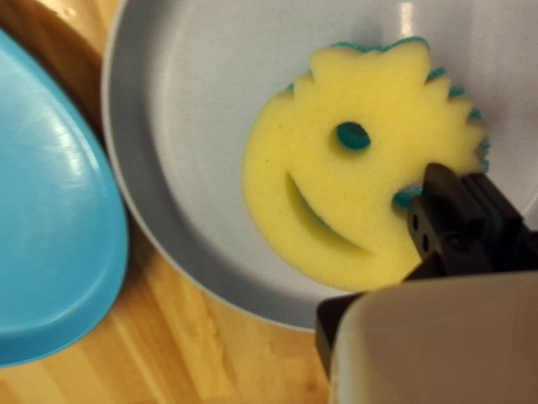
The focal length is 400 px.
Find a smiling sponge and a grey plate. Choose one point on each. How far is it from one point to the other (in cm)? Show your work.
Smiling sponge: at (372, 117), depth ~ 14.6 cm
Grey plate: at (205, 56), depth ~ 19.2 cm
Offset in the image plane ~ 8.1 cm
Depth offset = 19.2 - 14.6 = 4.6 cm
Straight-line distance = sqrt(offset in the image plane**2 + depth offset**2) = sqrt(8.1**2 + 4.6**2) = 9.3 cm
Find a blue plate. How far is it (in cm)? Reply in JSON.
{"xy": [31, 225], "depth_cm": 23.5}
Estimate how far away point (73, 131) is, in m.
0.208
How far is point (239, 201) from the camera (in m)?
0.231
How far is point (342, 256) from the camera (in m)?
0.168
